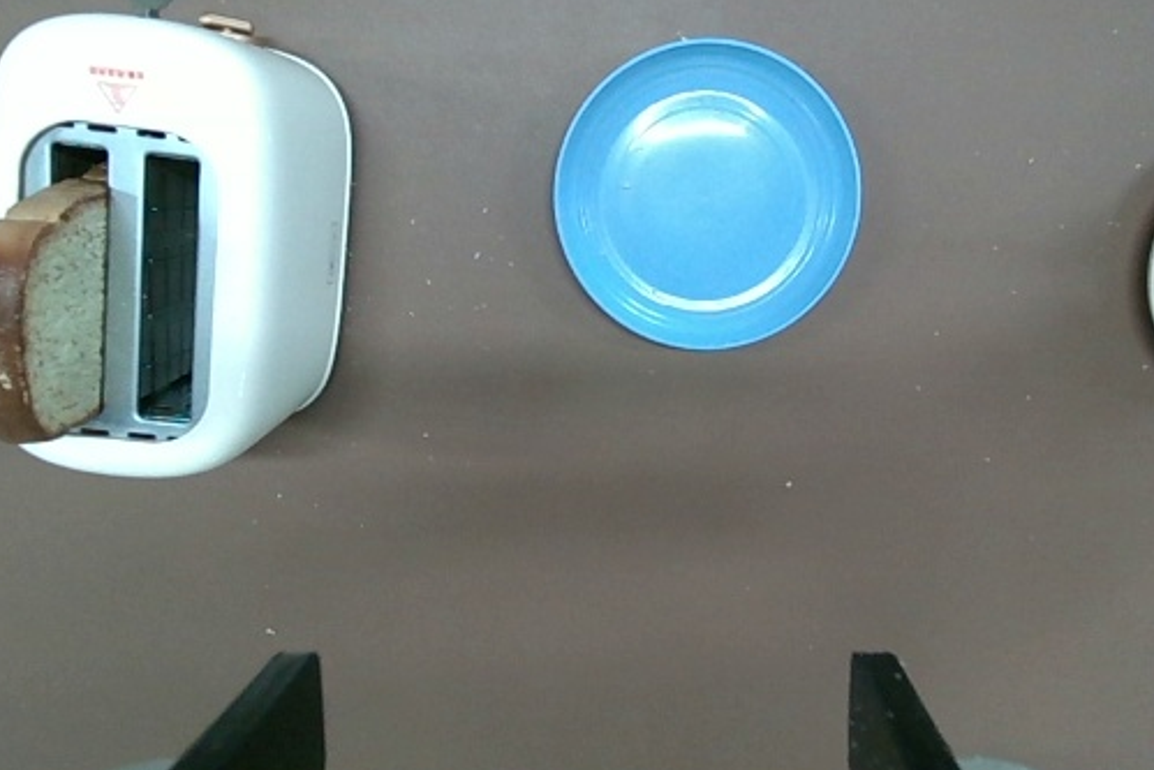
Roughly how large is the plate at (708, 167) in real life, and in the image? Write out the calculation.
Actual size ≈ 19.7 cm
Edge pixels: (706, 40), (706, 348)
Size in the image = 348 − 40 = 308 px
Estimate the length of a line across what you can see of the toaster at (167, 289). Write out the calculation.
Actual size ≈ 21.6 cm
Edge pixels: (167, 21), (167, 475)
Size in the image = 475 − 21 = 454 px
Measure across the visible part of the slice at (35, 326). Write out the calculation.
Actual size ≈ 10.5 cm
Edge pixels: (32, 441), (40, 193)
Size in the image = √((40 − 32)² + (441 − 193)²) = 248 px
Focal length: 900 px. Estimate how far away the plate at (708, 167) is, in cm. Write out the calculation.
Depth = focal length × actual size / size in the image = 900 × 19.7 / 308 = 57.6 cm
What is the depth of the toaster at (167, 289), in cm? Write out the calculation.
Depth = focal length × actual size / size in the image = 900 × 21.6 / 454 = 42.8 cm
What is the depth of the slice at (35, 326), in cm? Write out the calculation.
Depth = focal length × actual size / size in the image = 900 × 10.5 / 248 = 38.1 cm
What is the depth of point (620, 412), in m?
0.620
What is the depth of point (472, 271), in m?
0.594
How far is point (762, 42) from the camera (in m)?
0.584
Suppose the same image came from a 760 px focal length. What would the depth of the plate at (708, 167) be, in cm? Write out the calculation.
Depth = focal length × actual size / size in the image = 760 × 19.7 / 308 = 48.6 cm
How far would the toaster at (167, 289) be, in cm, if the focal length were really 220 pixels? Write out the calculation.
Depth = focal length × actual size / size in the image = 220 × 21.6 / 454 = 10.5 cm
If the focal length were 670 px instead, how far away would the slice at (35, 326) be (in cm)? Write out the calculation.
Depth = focal length × actual size / size in the image = 670 × 10.5 / 248 = 28.4 cm
